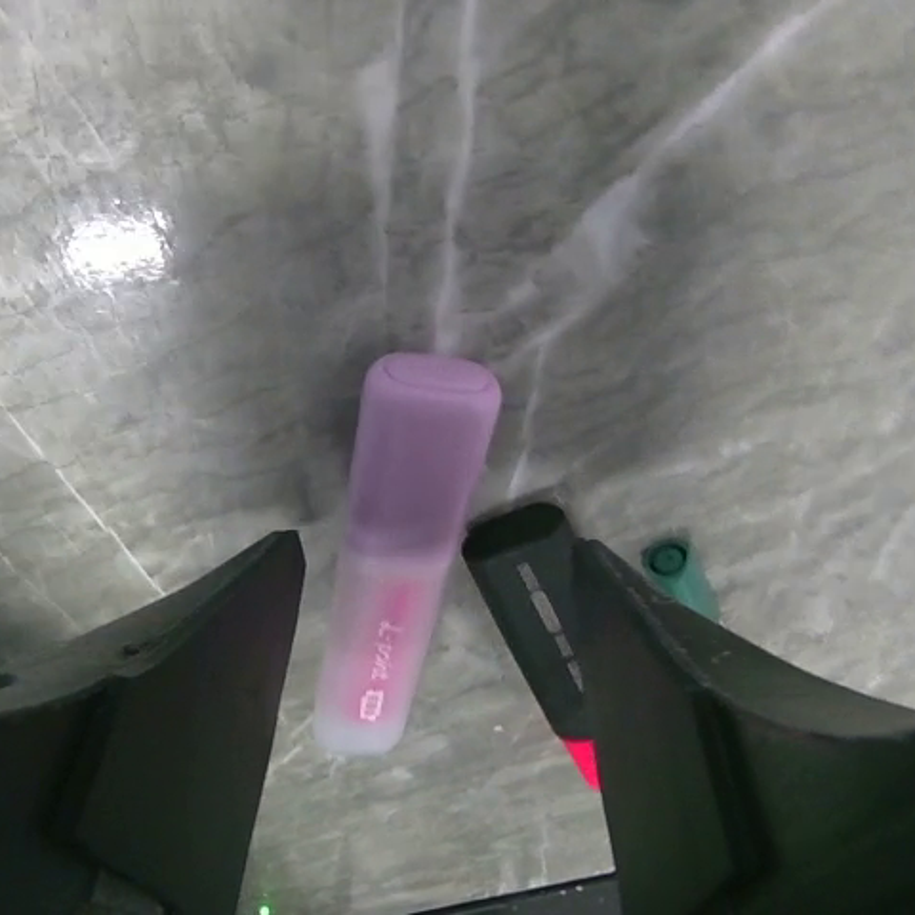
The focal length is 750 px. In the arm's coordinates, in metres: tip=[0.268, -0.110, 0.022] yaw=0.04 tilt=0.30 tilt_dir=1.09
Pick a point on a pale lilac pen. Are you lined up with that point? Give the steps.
Pale lilac pen: pixel (431, 408)
Going straight down, the gripper lands at: (434, 550)
Error right in the picture ≈ -0.001 m
Error up in the picture ≈ 0.035 m
Picture right, in the arm's axes = (cos(yaw), sin(yaw)) = (cos(0.04), sin(0.04)) = (0.999, 0.040)
Picture up, in the arm's axes = (-sin(yaw), cos(yaw)) = (-0.040, 0.999)
Move = error right · picture right + error up · picture up = -0.001 · (0.999, 0.040) + 0.035 · (-0.040, 0.999) = (-0.002, 0.035) m
Goal = tip + move = (0.268, -0.110) + (-0.002, 0.035) = (0.266, -0.075) m
Length of the move = √((-0.002)² + 0.035²) = 0.035 m
Lined up (within 0.02 m)? 0.035 ≥ 0.02, so no
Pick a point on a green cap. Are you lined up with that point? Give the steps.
Green cap: pixel (671, 567)
Going straight down, the gripper lands at: (434, 550)
Error right in the picture ≈ 0.057 m
Error up in the picture ≈ -0.020 m
Picture right, in the arm's axes = (cos(yaw), sin(yaw)) = (cos(0.04), sin(0.04)) = (0.999, 0.040)
Picture up, in the arm's axes = (-sin(yaw), cos(yaw)) = (-0.040, 0.999)
Move = error right · picture right + error up · picture up = 0.057 · (0.999, 0.040) + (-0.020) · (-0.040, 0.999) = (0.058, -0.018) m
Goal = tip + move = (0.268, -0.110) + (0.058, -0.018) = (0.326, -0.128) m
Length of the move = √(0.058² + (-0.018)²) = 0.061 m
Lined up (within 0.02 m)? 0.061 ≥ 0.02, so no
